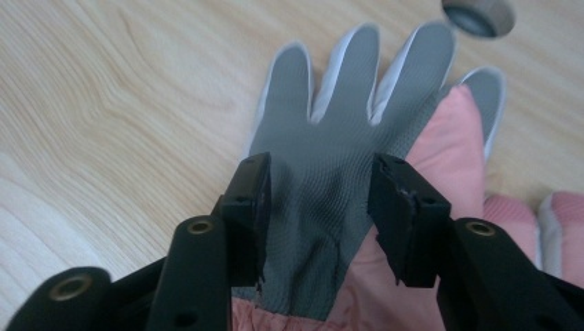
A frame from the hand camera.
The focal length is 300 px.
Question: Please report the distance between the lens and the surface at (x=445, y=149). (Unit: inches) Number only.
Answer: 4.1

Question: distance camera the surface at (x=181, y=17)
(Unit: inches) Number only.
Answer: 7.1

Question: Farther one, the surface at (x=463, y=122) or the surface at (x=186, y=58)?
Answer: surface at (x=186, y=58)

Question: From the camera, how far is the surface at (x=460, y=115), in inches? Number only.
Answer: 4.2

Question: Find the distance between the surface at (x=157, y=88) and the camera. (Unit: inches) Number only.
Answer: 6.4

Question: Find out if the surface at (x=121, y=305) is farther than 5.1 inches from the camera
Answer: Nope

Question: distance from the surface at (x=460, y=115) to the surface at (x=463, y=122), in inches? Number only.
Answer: 0.1

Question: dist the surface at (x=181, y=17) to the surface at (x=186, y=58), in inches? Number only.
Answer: 1.2

